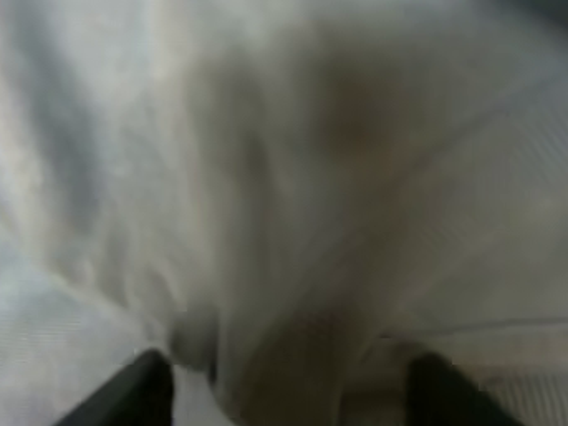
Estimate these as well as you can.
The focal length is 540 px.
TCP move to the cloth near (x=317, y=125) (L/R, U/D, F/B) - 0.6 cm to the right, then 3.7 cm up, then 3.0 cm forward
